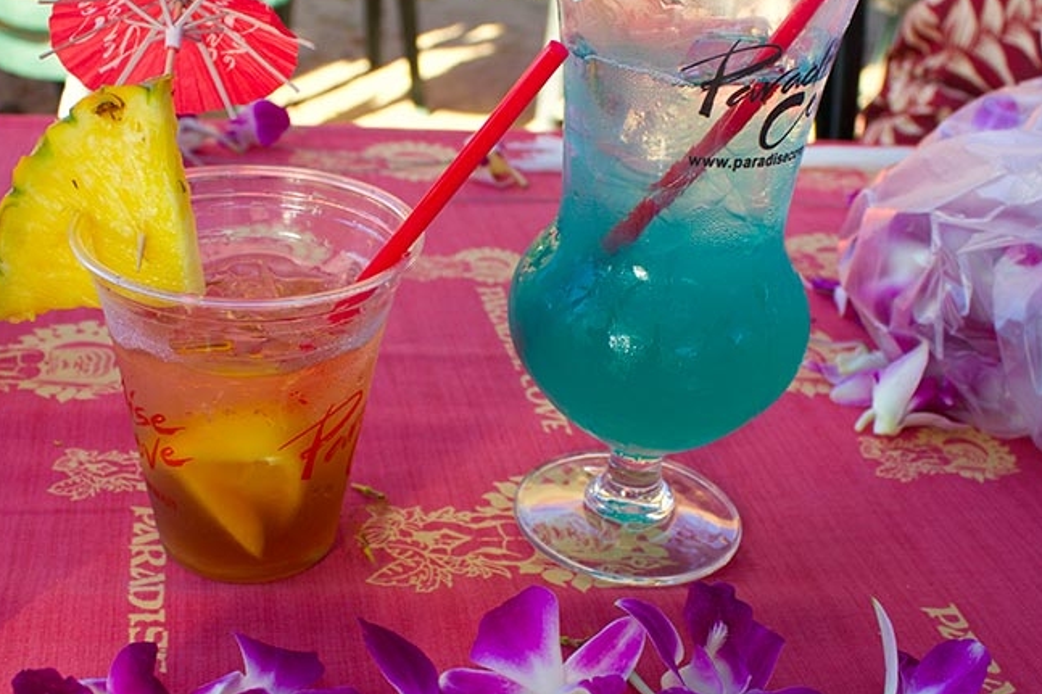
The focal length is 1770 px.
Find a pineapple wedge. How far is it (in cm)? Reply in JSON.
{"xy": [102, 189], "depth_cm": 55.0}
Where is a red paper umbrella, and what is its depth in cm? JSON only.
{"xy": [171, 34], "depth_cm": 56.8}
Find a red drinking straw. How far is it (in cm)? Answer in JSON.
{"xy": [791, 29], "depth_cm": 55.0}
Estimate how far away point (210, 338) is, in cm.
53.9
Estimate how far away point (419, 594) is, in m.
0.576
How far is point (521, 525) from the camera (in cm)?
61.9
